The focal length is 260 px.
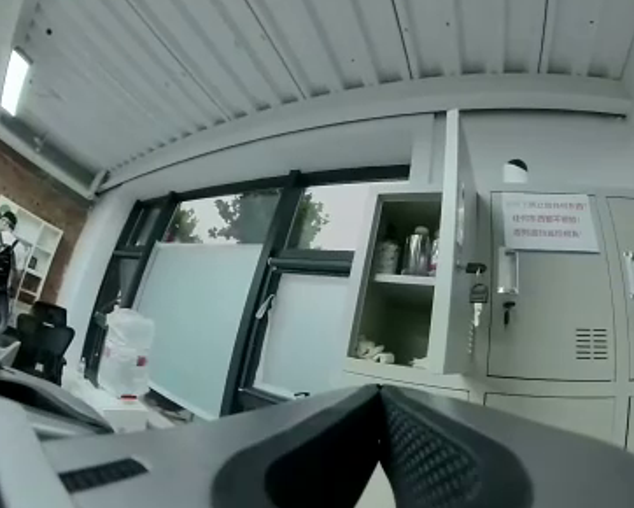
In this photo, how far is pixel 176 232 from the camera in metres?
2.72

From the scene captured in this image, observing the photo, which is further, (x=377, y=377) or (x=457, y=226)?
(x=377, y=377)

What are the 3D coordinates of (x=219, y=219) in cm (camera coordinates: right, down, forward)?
(-87.1, -30.1, 238.3)

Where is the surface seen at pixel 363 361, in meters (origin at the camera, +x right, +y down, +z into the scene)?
(0.092, 0.230, 0.534)

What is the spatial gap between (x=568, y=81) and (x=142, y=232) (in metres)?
4.21

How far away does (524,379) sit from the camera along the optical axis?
0.36 meters

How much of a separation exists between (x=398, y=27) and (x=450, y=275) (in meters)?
1.47

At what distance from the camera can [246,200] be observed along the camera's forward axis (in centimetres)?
229.8

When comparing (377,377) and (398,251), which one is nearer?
(377,377)

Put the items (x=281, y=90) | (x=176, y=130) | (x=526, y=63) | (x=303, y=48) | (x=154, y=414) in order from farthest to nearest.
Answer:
1. (x=176, y=130)
2. (x=154, y=414)
3. (x=281, y=90)
4. (x=303, y=48)
5. (x=526, y=63)

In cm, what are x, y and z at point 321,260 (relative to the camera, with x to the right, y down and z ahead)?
(2.4, 3.5, 155.4)

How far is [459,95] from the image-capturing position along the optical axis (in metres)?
1.15

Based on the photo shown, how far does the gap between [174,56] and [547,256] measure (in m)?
2.37

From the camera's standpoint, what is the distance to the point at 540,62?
2.963ft

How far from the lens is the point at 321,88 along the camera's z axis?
1.63m

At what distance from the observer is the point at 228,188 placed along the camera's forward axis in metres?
2.47

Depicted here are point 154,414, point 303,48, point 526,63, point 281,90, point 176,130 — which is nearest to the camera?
point 526,63

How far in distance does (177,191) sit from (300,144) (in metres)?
1.84

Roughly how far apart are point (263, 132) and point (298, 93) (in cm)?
37.2

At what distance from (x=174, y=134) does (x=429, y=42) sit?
240.5cm

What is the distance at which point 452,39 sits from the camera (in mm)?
1029

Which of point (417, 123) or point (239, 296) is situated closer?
point (417, 123)

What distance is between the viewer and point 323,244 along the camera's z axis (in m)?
1.72
